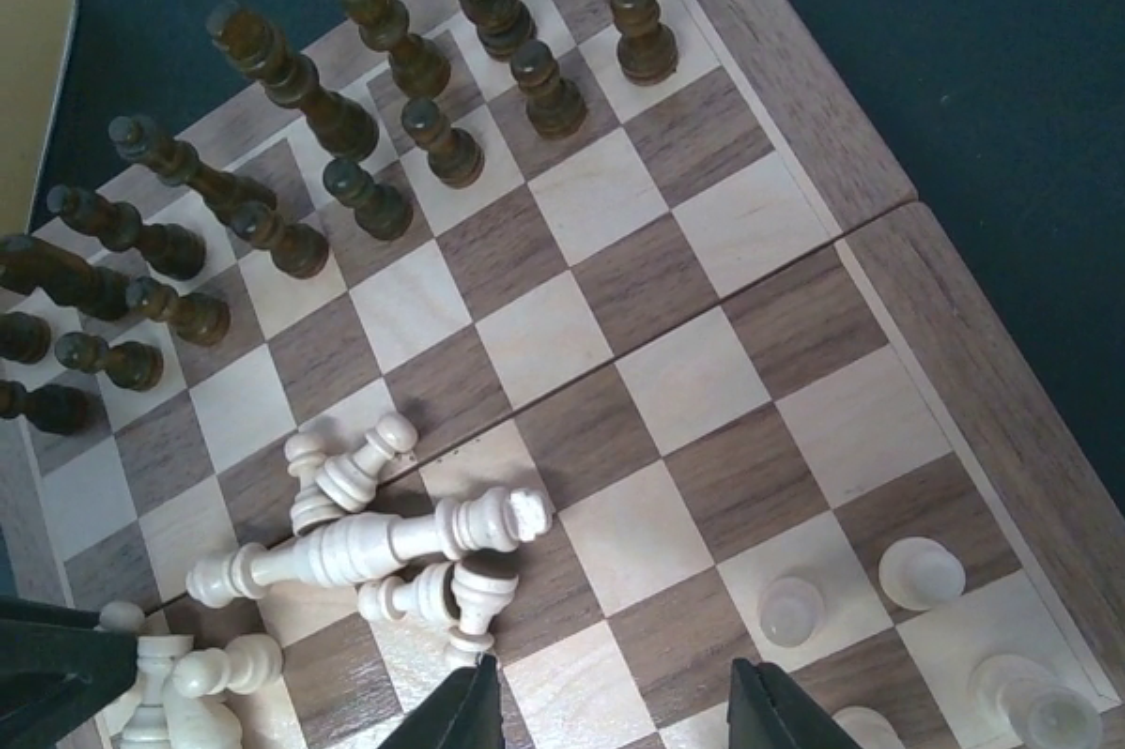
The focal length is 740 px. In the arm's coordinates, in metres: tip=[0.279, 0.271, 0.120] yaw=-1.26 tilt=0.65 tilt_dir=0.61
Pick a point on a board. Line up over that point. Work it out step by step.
Board: at (635, 325)
Spot straight below the gripper: (692, 643)
Gap right in the picture ≈ -0.012 m
Gap up in the picture ≈ 0.080 m
Picture right, in the arm's axes = (cos(yaw), sin(yaw)) = (cos(-1.26), sin(-1.26)) = (0.306, -0.952)
Picture up, in the arm's axes = (-sin(yaw), cos(yaw)) = (0.952, 0.306)
Move = gap right × picture right + gap up × picture up = -0.012 × (0.306, -0.952) + 0.080 × (0.952, 0.306) = (0.072, 0.036) m
Target = tip + move = (0.279, 0.271) + (0.072, 0.036) = (0.351, 0.307) m
Distance to move = √(0.072² + 0.036²) = 0.080 m
Lined up already (within 0.02 m)? 0.080 ≥ 0.02, so no
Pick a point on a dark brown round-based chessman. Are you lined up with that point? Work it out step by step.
Dark brown round-based chessman: at (453, 151)
Spot straight below the gripper: (692, 643)
Gap right in the picture ≈ -0.060 m
Gap up in the picture ≈ 0.131 m
Picture right, in the arm's axes = (cos(yaw), sin(yaw)) = (cos(-1.26), sin(-1.26)) = (0.306, -0.952)
Picture up, in the arm's axes = (-sin(yaw), cos(yaw)) = (0.952, 0.306)
Move = gap right × picture right + gap up × picture up = -0.060 × (0.306, -0.952) + 0.131 × (0.952, 0.306) = (0.106, 0.097) m
Target = tip + move = (0.279, 0.271) + (0.106, 0.097) = (0.385, 0.368) m
Distance to move = √(0.106² + 0.097²) = 0.144 m
Lined up (within 0.02 m)? 0.144 ≥ 0.02, so no
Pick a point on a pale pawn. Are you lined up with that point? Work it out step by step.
Pale pawn: at (348, 479)
Spot straight below the gripper: (692, 643)
Gap right in the picture ≈ -0.086 m
Gap up in the picture ≈ 0.040 m
Picture right, in the arm's axes = (cos(yaw), sin(yaw)) = (cos(-1.26), sin(-1.26)) = (0.306, -0.952)
Picture up, in the arm's axes = (-sin(yaw), cos(yaw)) = (0.952, 0.306)
Move = gap right × picture right + gap up × picture up = -0.086 × (0.306, -0.952) + 0.040 × (0.952, 0.306) = (0.012, 0.094) m
Target = tip + move = (0.279, 0.271) + (0.012, 0.094) = (0.291, 0.365) m
Distance to move = √(0.012² + 0.094²) = 0.095 m
Lined up (within 0.02 m)? 0.095 ≥ 0.02, so no
